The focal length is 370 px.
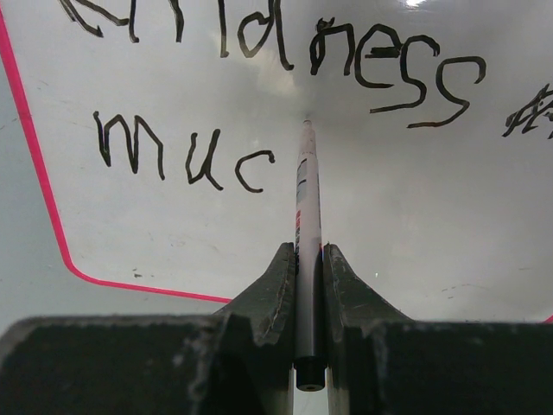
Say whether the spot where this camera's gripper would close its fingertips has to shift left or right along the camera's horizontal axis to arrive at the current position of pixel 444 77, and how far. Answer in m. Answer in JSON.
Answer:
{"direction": "right", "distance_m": 0.068}

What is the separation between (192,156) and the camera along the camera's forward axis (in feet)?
0.723

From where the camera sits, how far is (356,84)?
0.182 metres

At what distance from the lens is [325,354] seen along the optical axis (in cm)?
9.9

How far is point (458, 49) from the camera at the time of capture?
0.166 meters

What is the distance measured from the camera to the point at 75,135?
217 millimetres

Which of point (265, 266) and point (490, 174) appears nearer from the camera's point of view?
point (490, 174)

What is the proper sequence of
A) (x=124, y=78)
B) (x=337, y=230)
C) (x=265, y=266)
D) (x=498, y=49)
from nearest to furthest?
(x=498, y=49), (x=124, y=78), (x=337, y=230), (x=265, y=266)

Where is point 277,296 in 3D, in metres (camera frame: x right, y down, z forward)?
(0.001, 0.022, 0.093)

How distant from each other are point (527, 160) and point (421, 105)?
0.077m

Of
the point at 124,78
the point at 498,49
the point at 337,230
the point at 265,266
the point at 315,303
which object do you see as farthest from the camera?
the point at 265,266

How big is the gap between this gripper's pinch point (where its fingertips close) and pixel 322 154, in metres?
0.081

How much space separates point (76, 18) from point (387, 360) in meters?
0.199

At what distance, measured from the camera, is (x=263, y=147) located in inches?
8.34

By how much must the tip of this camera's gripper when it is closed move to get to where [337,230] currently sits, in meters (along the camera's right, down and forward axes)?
(0.028, -0.002, 0.104)

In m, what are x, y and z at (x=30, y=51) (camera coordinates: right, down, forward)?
(-0.116, -0.074, 0.187)

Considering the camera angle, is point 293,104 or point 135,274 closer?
point 293,104

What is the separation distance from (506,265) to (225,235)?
21.3 centimetres

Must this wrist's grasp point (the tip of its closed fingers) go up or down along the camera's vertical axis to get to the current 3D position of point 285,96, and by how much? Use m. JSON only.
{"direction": "up", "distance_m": 0.074}

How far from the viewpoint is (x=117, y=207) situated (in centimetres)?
25.2

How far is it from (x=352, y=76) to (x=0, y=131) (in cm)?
31.2

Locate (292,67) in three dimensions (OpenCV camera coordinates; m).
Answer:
(0.008, -0.068, 0.180)

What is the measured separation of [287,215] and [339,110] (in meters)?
0.082

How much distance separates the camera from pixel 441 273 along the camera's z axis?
0.910ft

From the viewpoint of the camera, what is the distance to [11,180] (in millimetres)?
334

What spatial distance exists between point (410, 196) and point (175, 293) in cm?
20.5
